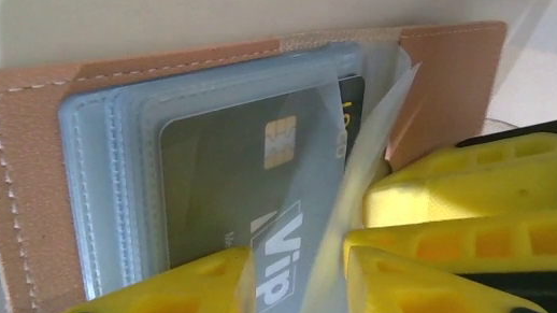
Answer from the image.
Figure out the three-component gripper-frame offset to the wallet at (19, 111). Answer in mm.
left: 45, up: 43, back: 9
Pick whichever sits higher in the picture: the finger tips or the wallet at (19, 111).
the wallet at (19, 111)
